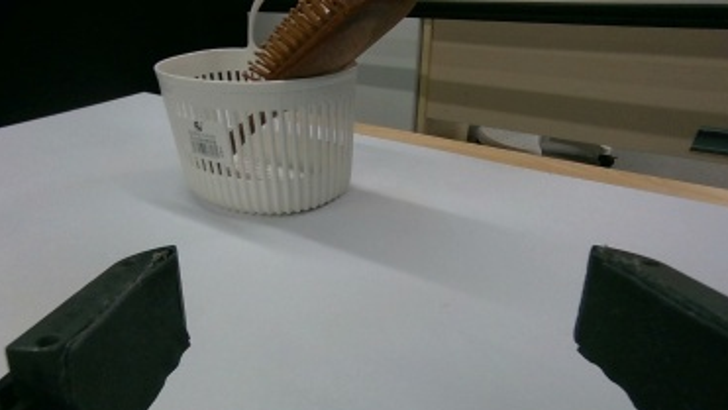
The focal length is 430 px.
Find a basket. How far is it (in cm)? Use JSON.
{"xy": [261, 132], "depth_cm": 28.7}
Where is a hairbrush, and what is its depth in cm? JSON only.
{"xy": [328, 30], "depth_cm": 24.6}
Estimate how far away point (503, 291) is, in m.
0.25
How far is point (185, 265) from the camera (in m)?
0.28
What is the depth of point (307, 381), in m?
0.20
